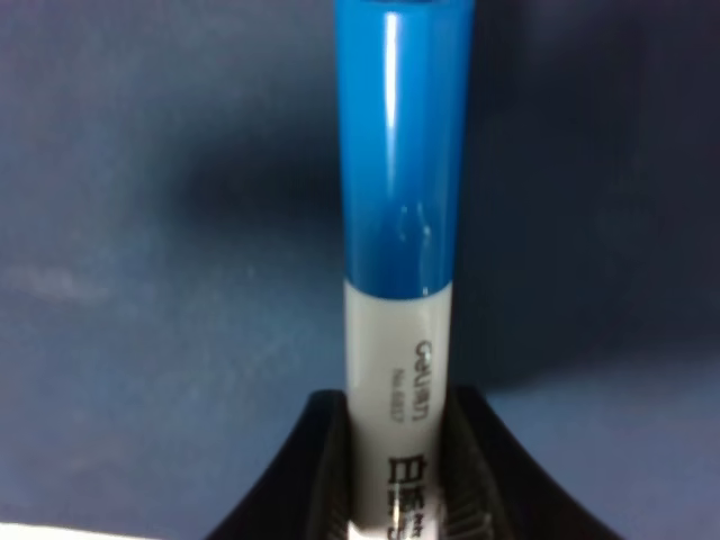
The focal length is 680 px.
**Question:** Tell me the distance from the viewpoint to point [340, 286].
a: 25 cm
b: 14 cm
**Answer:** b

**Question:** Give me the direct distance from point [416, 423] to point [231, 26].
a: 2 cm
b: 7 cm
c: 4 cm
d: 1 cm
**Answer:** b

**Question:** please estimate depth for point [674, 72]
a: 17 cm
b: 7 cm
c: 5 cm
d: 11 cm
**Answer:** d

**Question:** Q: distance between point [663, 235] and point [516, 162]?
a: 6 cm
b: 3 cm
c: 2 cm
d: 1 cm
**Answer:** b

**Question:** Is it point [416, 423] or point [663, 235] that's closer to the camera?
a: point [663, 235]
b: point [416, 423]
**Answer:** b

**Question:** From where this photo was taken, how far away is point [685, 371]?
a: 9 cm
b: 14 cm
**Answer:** b

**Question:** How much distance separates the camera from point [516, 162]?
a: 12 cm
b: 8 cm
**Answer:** a

